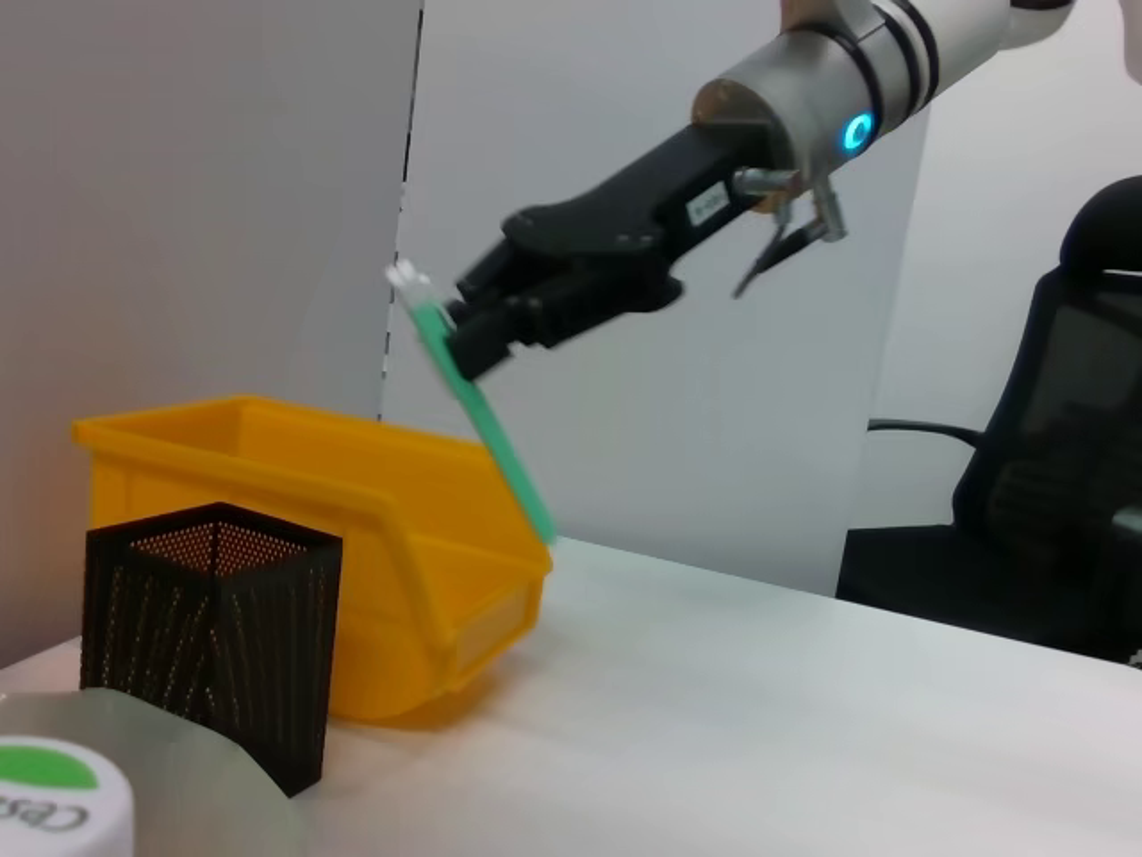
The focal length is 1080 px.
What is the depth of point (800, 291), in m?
0.843
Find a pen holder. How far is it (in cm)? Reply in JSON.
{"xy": [211, 599], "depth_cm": 39.7}
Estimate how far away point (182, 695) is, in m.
0.412
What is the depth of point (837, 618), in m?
0.779
